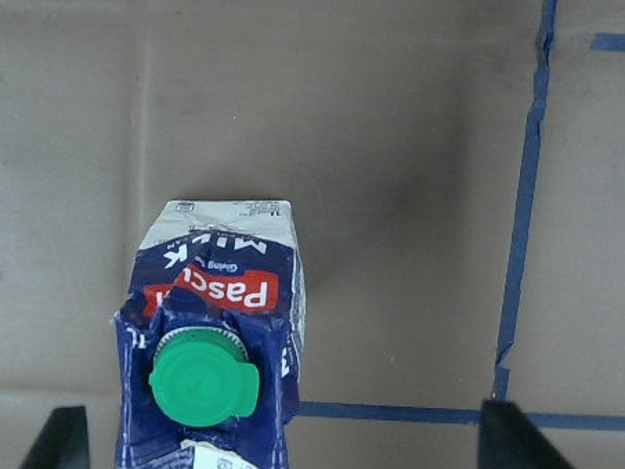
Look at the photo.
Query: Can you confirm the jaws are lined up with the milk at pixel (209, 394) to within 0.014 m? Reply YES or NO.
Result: NO
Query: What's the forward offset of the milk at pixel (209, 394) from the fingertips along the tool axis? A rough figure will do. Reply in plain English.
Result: To be level with the milk at pixel (209, 394), the gripper must still advance 0.05 m.
